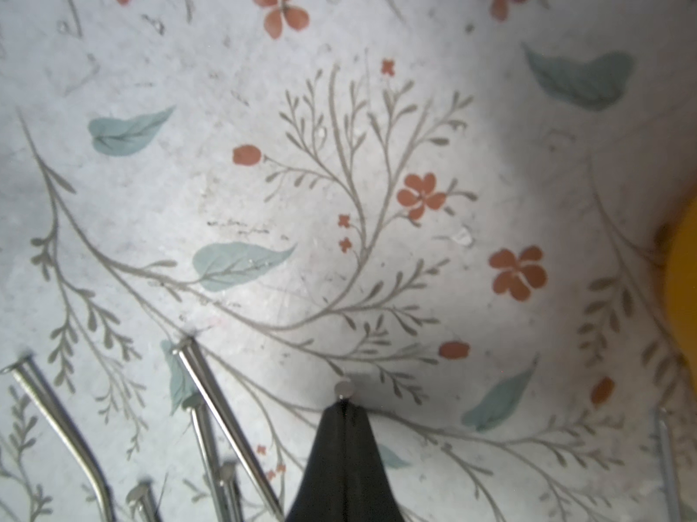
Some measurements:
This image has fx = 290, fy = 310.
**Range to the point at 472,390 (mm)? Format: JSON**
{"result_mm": 96}

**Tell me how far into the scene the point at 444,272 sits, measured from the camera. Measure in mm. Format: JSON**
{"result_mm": 87}

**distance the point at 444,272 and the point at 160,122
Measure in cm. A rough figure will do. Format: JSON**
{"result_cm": 9}

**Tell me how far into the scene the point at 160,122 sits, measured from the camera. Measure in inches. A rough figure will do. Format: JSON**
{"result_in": 3}

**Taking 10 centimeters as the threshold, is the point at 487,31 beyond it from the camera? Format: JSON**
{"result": false}

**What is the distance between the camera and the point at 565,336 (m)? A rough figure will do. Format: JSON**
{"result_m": 0.09}

